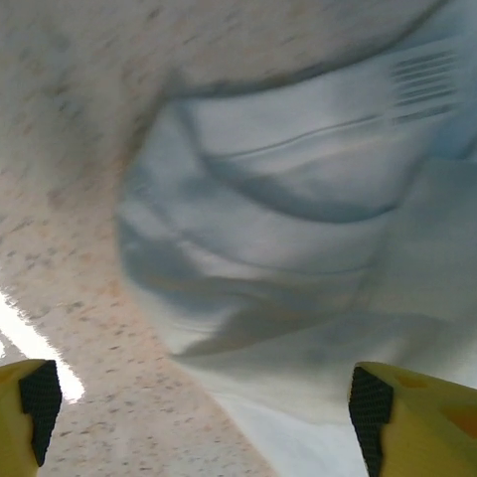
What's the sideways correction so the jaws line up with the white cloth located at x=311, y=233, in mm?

44 millimetres to the right

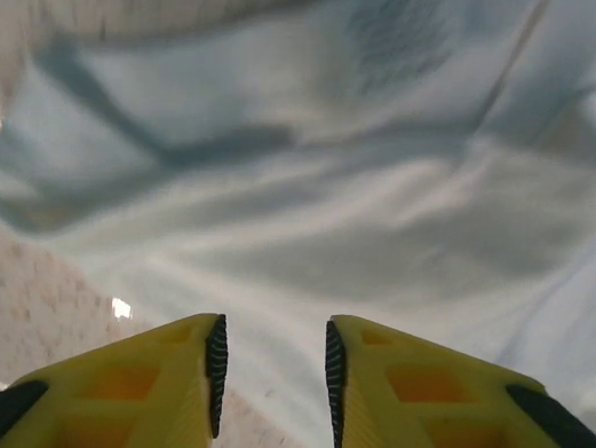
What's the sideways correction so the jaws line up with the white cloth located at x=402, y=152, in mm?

38 millimetres to the right

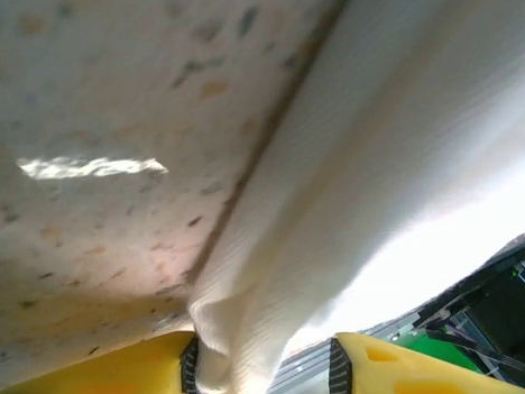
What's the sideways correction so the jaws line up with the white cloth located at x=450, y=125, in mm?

23 millimetres to the right

